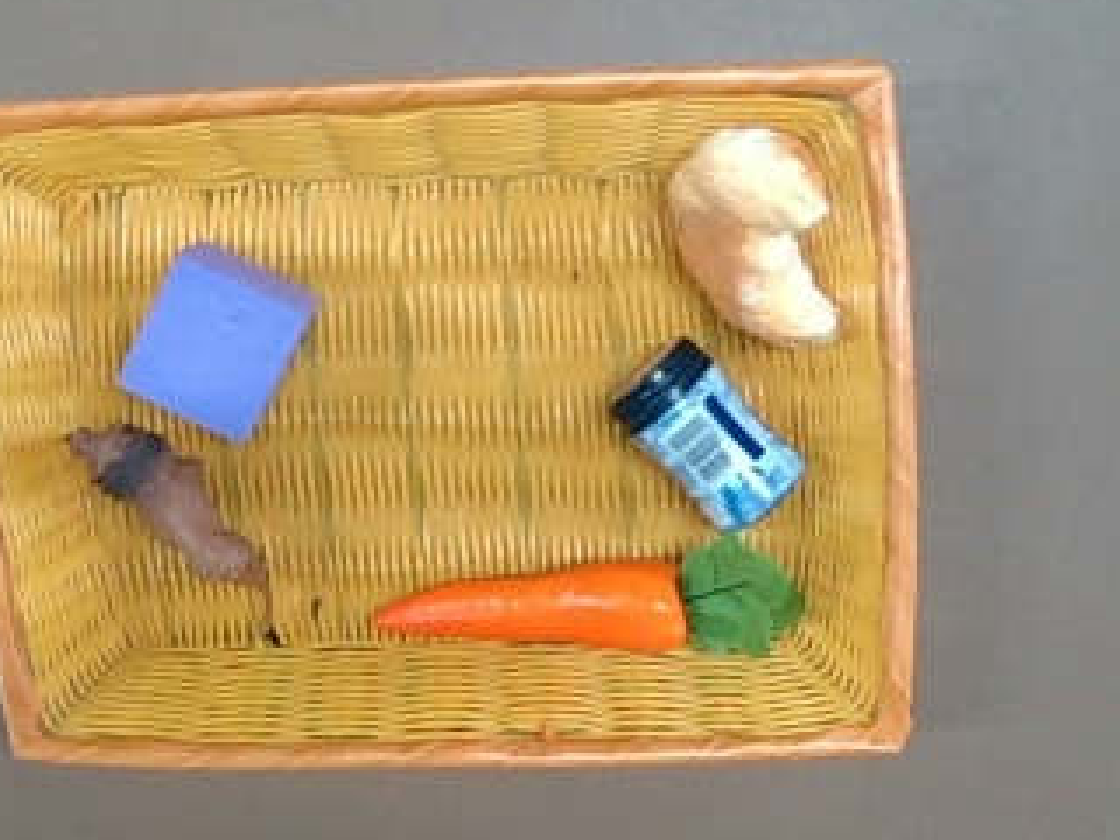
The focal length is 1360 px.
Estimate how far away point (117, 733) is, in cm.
59.5
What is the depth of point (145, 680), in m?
0.62
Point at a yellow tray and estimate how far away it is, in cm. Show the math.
Pixel: (411, 96)
Endpoints: (410, 85), (437, 764)
Apparent size = √((437 − 410)² + (764 − 85)²) = 680 px
Physical size ≈ 28.2 cm
Distance = focal length × physical size / apparent size = 1360 × 28.2 / 680 = 56.4 cm
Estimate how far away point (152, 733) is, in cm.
59.6
